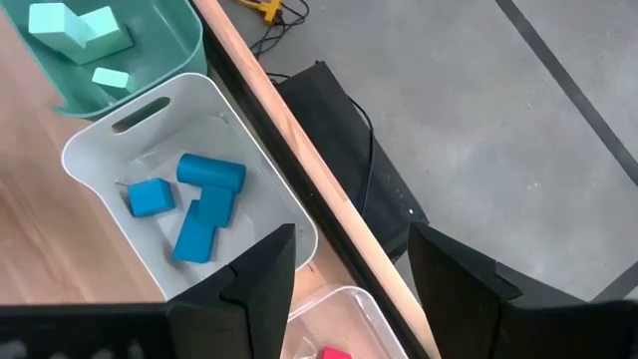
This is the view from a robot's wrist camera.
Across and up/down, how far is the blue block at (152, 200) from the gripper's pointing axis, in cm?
17.6 centimeters left; 6.9 centimeters down
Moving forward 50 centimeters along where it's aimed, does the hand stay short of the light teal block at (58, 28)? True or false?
False
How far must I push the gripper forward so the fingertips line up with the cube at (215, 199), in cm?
19.4 centimeters
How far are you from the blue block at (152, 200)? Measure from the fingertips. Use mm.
262 millimeters
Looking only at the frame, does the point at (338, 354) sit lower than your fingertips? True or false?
True
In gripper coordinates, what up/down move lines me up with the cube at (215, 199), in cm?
7.4 centimeters down
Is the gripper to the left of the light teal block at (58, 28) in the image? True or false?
False
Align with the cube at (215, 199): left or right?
Left
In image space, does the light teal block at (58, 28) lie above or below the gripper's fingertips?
Above
